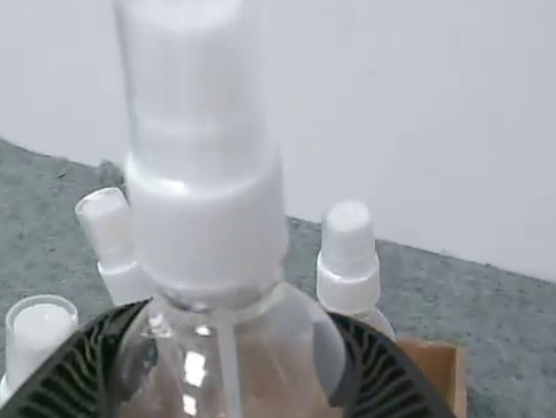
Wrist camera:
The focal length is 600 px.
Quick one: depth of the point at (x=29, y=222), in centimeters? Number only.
45.7

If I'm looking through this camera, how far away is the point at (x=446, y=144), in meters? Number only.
0.396

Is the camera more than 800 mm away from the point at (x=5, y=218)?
nope

